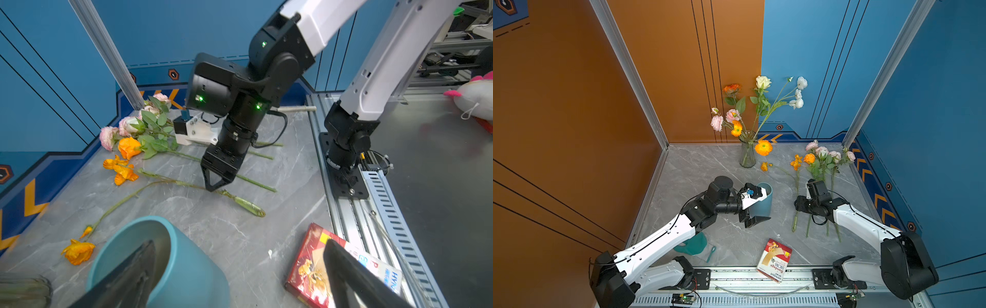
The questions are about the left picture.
the blue cup seen at [186, 266] lateral offset: Left: 4.6 centimeters.
the blue cup seen at [186, 266] distance from lens: 15.3 centimeters.
